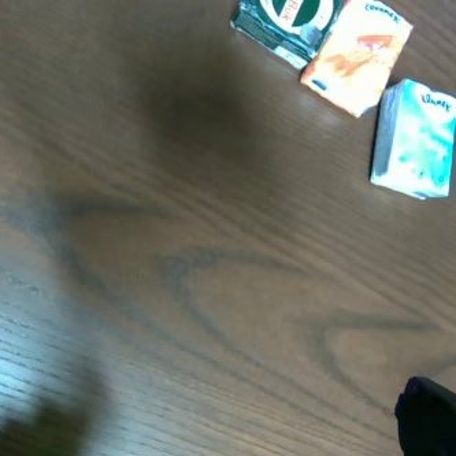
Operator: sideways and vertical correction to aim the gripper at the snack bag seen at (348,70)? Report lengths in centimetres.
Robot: 11.5 centimetres to the right and 4.8 centimetres up
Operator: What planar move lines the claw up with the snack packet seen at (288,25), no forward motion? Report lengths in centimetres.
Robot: 7.2 centimetres to the right and 7.6 centimetres up
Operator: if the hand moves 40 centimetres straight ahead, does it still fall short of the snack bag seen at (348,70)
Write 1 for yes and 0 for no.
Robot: 0
